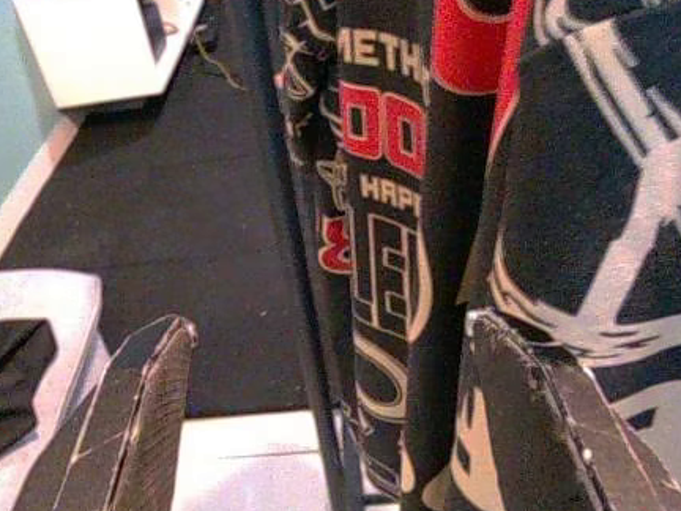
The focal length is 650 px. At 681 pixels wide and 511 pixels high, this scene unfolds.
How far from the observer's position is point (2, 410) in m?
0.678

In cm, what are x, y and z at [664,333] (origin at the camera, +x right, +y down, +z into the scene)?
(5.5, 1.3, 11.3)

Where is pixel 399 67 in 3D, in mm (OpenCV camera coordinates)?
(21, -70, 237)

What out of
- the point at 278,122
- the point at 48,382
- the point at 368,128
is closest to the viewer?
the point at 368,128

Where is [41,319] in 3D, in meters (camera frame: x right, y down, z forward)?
(-0.388, 0.083, 0.800)

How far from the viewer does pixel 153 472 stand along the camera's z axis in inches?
3.24

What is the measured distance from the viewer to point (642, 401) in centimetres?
11.8

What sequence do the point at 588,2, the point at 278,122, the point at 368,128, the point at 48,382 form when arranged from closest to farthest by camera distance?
the point at 588,2, the point at 368,128, the point at 278,122, the point at 48,382

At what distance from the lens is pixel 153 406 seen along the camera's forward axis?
0.085 meters

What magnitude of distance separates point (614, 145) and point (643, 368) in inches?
1.67

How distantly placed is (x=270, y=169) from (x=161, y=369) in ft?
1.061

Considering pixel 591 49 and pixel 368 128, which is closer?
pixel 591 49

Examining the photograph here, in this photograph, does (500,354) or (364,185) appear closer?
(500,354)

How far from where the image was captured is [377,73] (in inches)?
9.75

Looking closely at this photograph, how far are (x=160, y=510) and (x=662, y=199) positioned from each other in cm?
8.7

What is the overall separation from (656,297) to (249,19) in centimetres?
27.6

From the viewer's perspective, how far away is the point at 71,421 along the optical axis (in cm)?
7.8

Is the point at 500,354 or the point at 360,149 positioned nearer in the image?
the point at 500,354

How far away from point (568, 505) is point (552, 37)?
6.8 centimetres

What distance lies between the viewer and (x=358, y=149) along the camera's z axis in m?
0.277

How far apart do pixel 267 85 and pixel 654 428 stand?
29.0cm

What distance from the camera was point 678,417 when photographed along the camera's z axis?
12.4 centimetres

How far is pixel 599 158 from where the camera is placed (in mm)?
102
